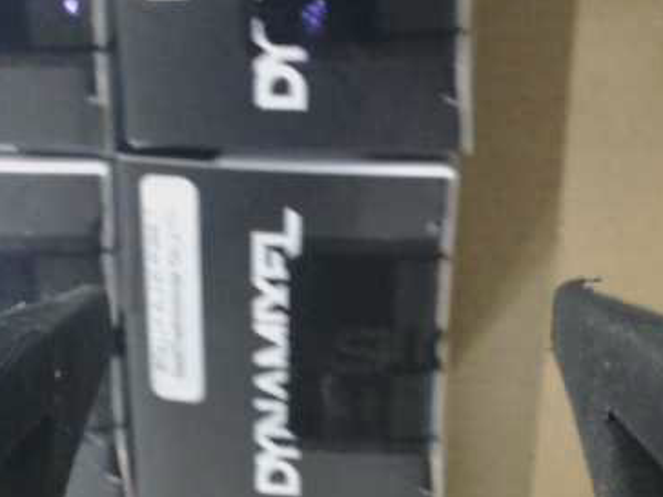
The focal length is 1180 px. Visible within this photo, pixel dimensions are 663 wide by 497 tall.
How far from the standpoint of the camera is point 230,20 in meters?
0.158

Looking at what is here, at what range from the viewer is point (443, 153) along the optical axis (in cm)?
16.2

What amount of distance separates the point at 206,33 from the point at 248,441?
0.061 m

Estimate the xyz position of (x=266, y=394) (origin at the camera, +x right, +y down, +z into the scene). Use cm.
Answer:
(-1.0, 2.2, 17.5)

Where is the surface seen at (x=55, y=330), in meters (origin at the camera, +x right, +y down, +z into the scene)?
(-0.031, 0.009, 0.131)

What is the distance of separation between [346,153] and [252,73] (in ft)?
0.056

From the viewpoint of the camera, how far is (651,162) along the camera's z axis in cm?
21.2

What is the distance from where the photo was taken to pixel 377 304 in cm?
16.8

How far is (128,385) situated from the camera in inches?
7.06

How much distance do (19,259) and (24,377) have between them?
5.4 centimetres

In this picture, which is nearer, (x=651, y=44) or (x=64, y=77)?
(x=64, y=77)

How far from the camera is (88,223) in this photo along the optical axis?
0.558ft

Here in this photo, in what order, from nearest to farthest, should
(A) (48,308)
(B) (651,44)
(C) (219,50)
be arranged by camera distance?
(A) (48,308)
(C) (219,50)
(B) (651,44)

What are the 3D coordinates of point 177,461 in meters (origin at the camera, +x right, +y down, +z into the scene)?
(-0.024, 0.033, 0.182)

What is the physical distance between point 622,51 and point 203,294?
0.284ft

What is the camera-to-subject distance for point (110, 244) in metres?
0.171

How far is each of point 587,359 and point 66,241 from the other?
3.03 inches

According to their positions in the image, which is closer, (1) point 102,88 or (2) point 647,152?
(1) point 102,88

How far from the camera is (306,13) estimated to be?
0.514 feet

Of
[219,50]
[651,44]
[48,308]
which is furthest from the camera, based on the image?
[651,44]

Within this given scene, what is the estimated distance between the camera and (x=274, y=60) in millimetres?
159

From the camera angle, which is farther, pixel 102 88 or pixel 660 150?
pixel 660 150
